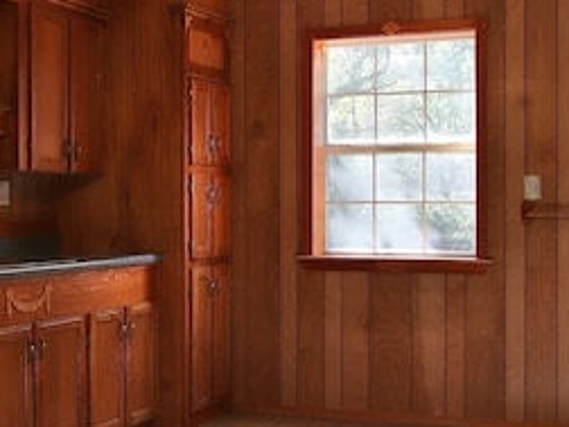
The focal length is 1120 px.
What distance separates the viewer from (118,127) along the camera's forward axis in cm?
579

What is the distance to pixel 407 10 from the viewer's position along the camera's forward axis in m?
5.96

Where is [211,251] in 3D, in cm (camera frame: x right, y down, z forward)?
(-40, 21, 601)

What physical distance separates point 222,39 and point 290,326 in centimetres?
162

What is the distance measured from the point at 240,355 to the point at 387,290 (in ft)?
3.02

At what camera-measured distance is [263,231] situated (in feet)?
20.5

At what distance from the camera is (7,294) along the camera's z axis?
14.6 ft

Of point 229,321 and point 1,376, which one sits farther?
point 229,321

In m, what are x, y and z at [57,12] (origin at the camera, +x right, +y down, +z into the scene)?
(-1.10, -0.97, 5.35)

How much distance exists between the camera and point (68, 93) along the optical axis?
5456mm

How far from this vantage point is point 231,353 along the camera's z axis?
6.29 meters

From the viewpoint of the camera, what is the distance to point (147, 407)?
5615 mm

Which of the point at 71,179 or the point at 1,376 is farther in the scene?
the point at 71,179

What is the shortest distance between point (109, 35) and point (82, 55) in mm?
254

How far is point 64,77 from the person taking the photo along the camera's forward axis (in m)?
5.41

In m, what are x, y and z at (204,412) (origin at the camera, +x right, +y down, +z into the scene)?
(-0.43, 1.05, 5.97)

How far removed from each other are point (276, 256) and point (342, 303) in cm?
45

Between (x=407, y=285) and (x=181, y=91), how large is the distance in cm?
156

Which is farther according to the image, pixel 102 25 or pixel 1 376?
pixel 102 25

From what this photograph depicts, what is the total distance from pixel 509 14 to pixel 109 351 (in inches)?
104

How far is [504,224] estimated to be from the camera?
583 cm
